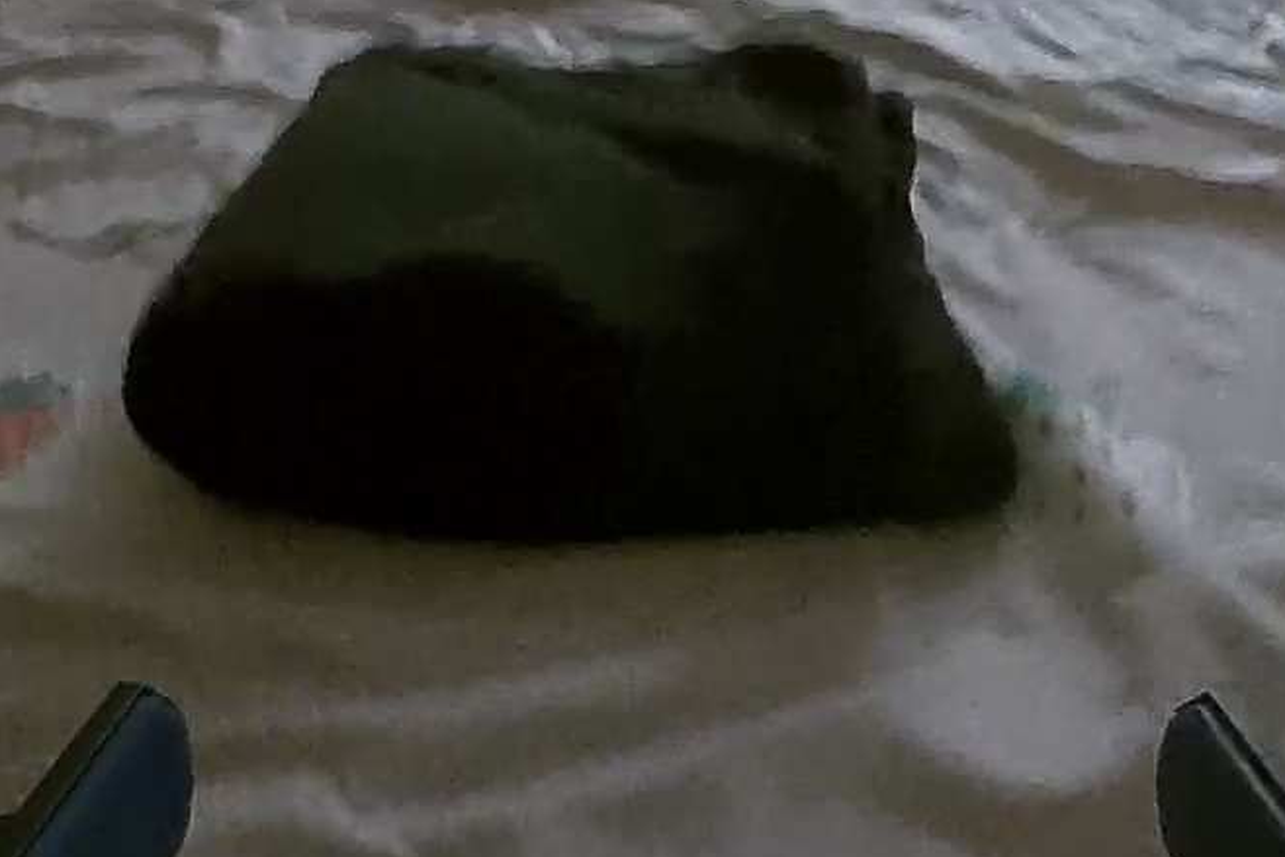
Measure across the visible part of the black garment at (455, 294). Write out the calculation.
True span: about 17.9 cm
Opposite edges: (156, 296), (937, 292)
Apparent span = sqrt((937 - 156)^2 + (296 - 292)^2) = 781 px
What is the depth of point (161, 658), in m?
0.224
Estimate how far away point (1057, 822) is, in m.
0.186
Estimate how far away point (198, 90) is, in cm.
51.2
